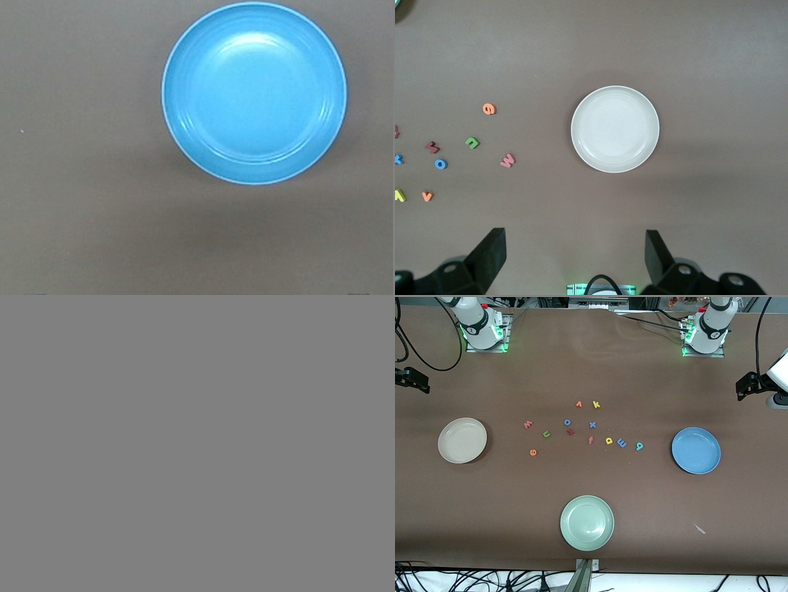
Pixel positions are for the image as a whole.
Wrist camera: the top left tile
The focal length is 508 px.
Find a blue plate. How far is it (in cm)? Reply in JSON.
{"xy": [253, 94], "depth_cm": 56.0}
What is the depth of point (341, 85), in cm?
53.5
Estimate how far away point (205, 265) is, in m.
0.603
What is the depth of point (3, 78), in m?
0.574
